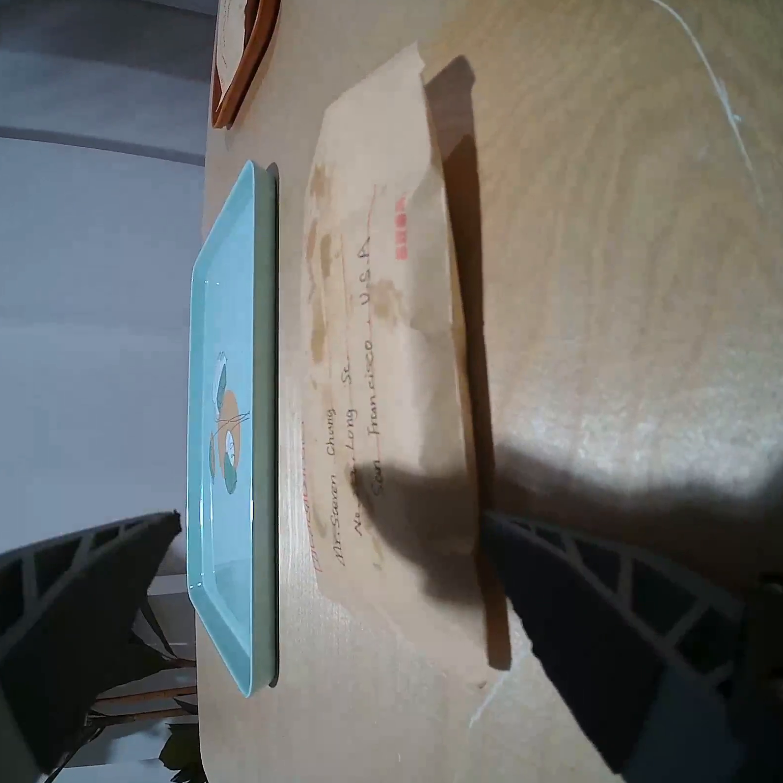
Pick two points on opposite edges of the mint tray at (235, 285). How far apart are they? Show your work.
Real span ≈ 34.4 cm
Edges: (230, 192), (232, 676)
Span in pixels = √((232 − 230)² + (676 − 192)²) = 484 px
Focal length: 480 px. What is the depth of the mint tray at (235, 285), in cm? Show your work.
Distance = focal length × real span / span in pixels = 480 × 34.4 / 484 = 34.1 cm
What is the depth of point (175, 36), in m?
1.661
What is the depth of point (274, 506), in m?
0.278
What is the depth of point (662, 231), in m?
0.084
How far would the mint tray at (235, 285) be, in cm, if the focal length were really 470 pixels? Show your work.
Distance = focal length × real span / span in pixels = 470 × 34.4 / 484 = 33.4 cm
